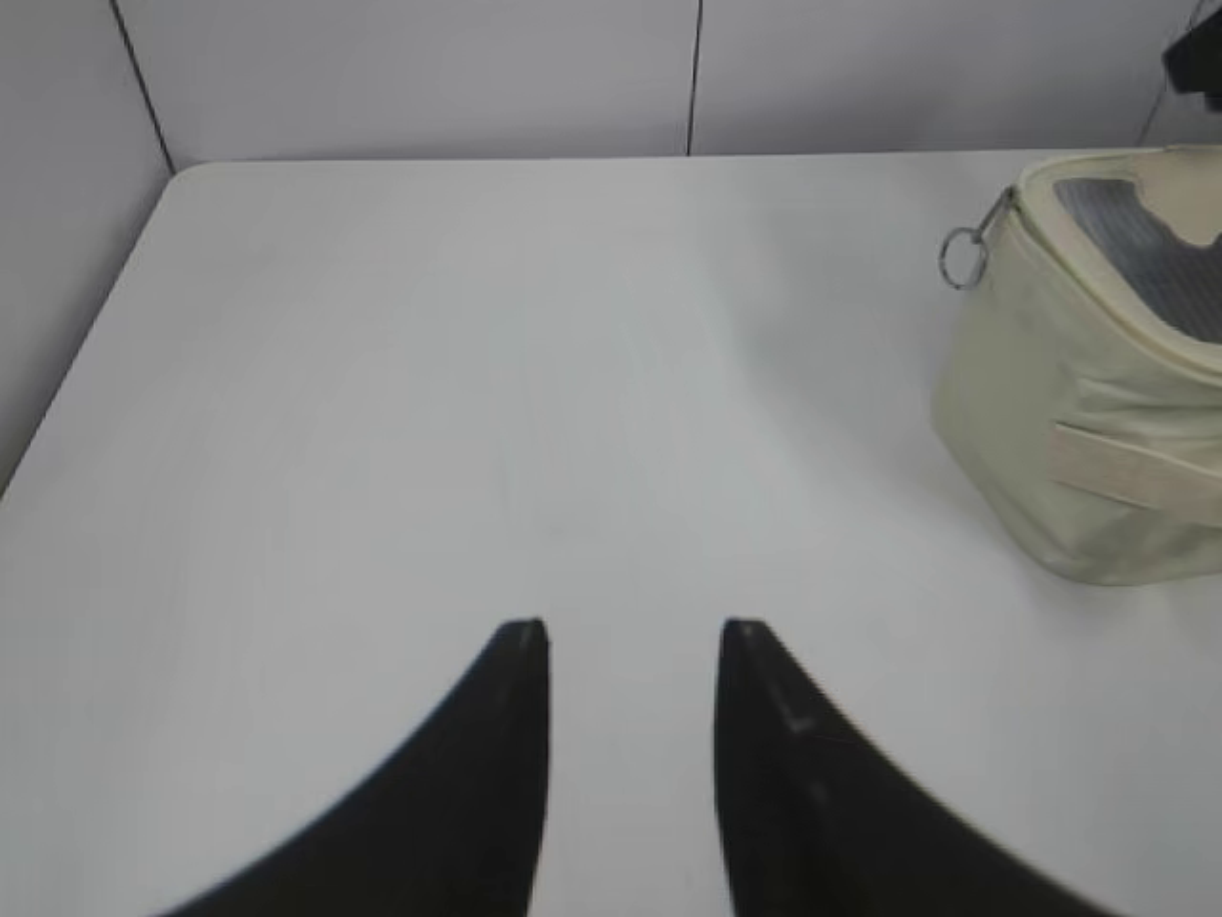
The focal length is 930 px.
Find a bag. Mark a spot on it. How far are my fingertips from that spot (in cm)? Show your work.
Where the fingertips would meet: pixel (634, 685), depth ≈ 12.0 cm
Bag: pixel (1089, 365), depth ≈ 37.2 cm
Forward = object depth - fingertip depth = 37.2 - 12.0 = 25.2 cm
Right of the fingertips ≈ 18.4 cm
Down from the fingertips ≈ -5.9 cm
Total distance = sqrt(forward^2 + right^2 + down^2) = sqrt(25.2^2 + 18.4^2 + (-5.9)^2) = 31.8 cm
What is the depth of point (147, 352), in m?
0.542
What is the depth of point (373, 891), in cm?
6.4
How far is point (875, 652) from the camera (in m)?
0.415
